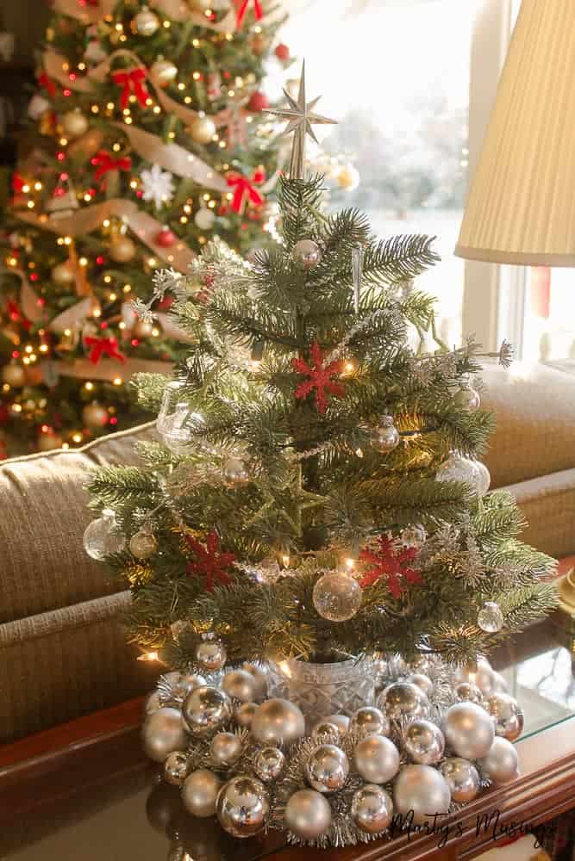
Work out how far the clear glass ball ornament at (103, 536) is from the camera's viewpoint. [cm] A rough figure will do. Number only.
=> 132
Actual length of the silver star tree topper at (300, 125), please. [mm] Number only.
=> 107
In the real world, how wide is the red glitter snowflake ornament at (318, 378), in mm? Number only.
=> 53
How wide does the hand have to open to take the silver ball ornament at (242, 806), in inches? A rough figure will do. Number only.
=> 2
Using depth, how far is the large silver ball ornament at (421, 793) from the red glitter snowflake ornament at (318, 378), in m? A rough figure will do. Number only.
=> 0.38
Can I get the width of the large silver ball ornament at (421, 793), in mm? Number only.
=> 54
